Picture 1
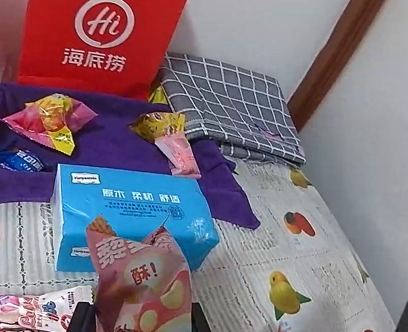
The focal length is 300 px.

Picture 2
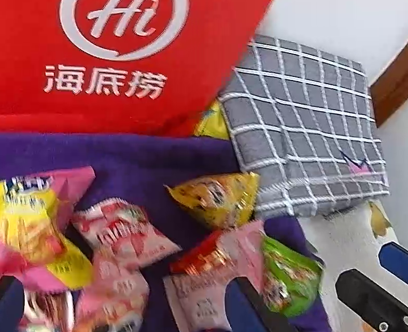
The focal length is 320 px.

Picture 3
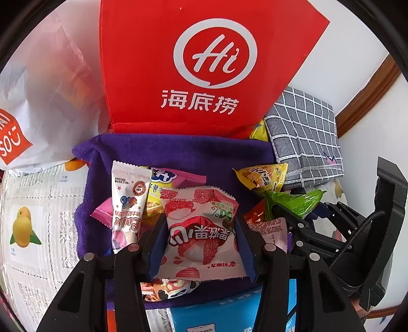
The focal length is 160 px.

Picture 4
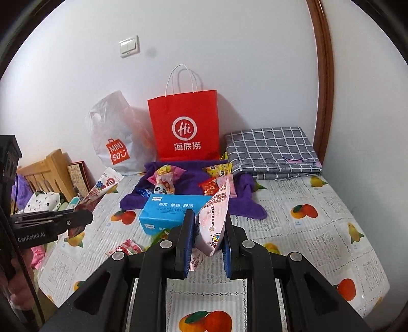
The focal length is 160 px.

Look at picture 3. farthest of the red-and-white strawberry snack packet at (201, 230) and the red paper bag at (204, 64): The red paper bag.
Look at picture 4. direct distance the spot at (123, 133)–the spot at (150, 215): 33 centimeters.
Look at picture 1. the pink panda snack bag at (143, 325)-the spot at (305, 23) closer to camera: The pink panda snack bag at (143, 325).
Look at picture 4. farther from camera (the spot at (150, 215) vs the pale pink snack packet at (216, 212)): The spot at (150, 215).
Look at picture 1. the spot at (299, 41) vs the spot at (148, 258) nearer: The spot at (148, 258).
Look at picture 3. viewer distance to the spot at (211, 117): 20 centimeters.
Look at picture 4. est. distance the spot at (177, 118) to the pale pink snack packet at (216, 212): 45 centimeters.
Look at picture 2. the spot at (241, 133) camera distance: 33 centimeters.
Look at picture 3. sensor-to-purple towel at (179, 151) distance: 22 centimeters.
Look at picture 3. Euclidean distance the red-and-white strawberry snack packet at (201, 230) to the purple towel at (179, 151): 14 centimeters.
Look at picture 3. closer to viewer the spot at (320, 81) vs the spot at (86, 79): The spot at (86, 79).
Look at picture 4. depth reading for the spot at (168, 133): 52 centimeters.
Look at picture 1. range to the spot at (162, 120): 44 centimeters.
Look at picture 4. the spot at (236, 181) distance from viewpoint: 48 centimeters.
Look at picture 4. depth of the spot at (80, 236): 31 centimeters.
